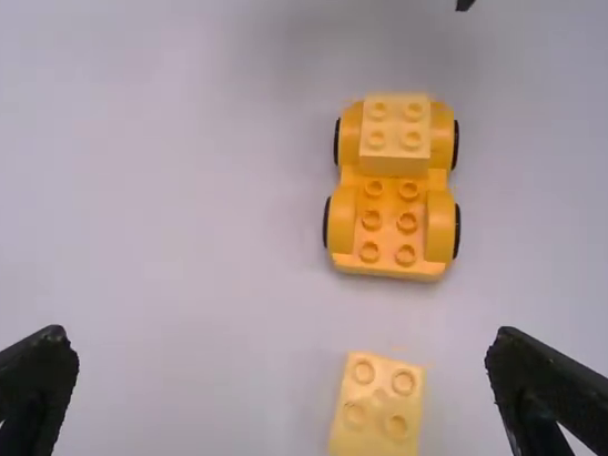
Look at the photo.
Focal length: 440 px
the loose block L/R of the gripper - right
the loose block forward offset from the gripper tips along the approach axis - 2 inches
